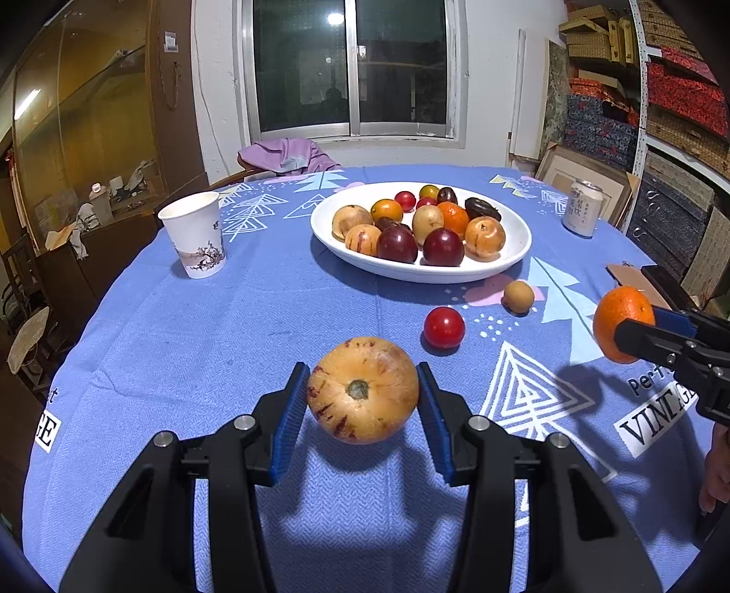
Set the gripper width for the red cherry tomato seen at (444, 327): how wide is it? Reply in plain English.
The width of the red cherry tomato seen at (444, 327) is 3.0 centimetres.
Identify the one closer to the camera: the paper cup seen at (194, 240) or the drink can seen at (582, 208). Reply in plain English.
Depth-wise, of the paper cup seen at (194, 240) and the drink can seen at (582, 208), the nearer is the paper cup.
Work out whether the red cherry tomato seen at (444, 327) or the small tan round fruit seen at (518, 297) is the more distant one. Reply in plain English.
Of the red cherry tomato seen at (444, 327) and the small tan round fruit seen at (518, 297), the camera is farther from the small tan round fruit.
